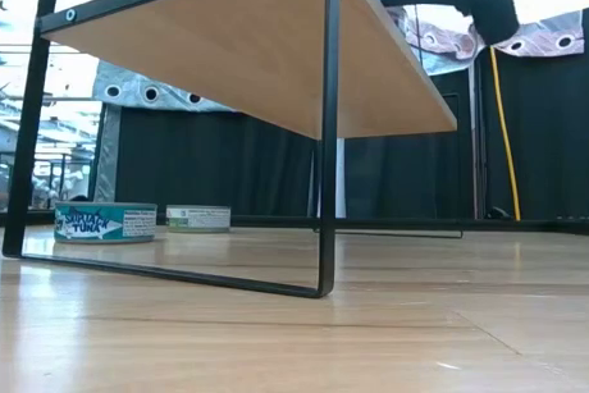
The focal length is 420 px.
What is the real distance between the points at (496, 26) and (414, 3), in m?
0.06
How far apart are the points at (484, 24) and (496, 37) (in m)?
0.01
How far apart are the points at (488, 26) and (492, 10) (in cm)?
1.1
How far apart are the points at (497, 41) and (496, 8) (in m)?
0.03
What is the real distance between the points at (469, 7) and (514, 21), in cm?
3.4
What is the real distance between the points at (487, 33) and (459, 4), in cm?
3.1
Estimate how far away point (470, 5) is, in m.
0.32
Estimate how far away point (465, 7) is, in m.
0.31
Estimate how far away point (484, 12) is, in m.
0.31
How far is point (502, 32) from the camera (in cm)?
31.1
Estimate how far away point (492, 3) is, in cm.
30.4
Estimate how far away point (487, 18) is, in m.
0.31
